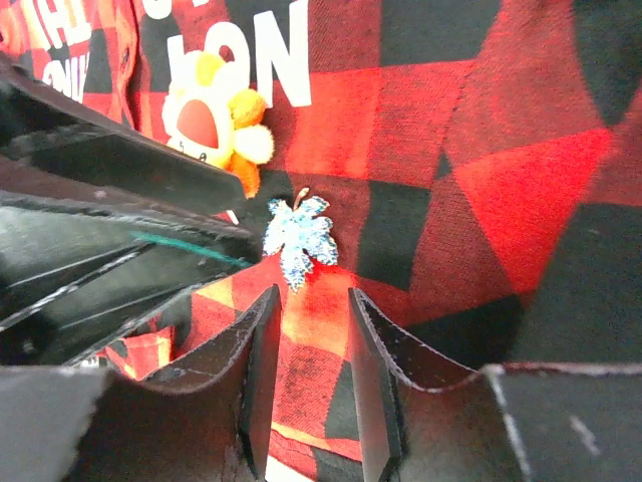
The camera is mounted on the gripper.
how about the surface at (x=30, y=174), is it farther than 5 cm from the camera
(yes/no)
yes

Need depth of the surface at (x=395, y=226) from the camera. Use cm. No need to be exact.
13 cm

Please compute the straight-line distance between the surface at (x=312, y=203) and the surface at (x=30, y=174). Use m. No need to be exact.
0.09 m

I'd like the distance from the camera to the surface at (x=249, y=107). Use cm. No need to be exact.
15 cm

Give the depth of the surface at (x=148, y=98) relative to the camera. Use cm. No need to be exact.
22 cm

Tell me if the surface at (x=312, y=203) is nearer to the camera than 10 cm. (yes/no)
no

